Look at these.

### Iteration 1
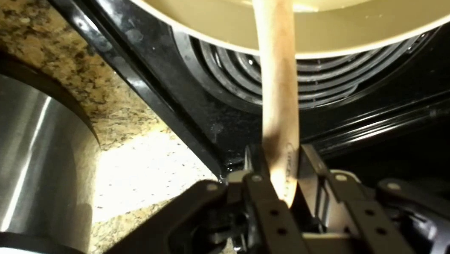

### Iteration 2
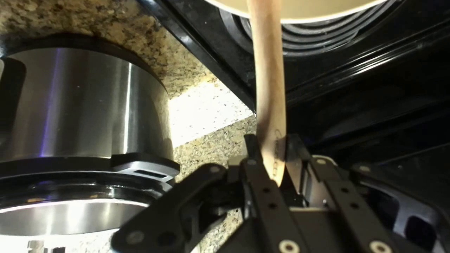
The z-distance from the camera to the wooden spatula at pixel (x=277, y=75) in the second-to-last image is 0.16 m.
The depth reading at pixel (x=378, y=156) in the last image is 0.33 m.
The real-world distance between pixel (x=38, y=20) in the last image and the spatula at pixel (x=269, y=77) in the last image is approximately 0.30 m.
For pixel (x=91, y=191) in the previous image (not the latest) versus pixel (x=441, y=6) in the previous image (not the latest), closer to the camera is pixel (x=441, y=6) in the previous image (not the latest).
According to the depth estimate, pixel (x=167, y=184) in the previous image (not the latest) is 0.51 m from the camera.
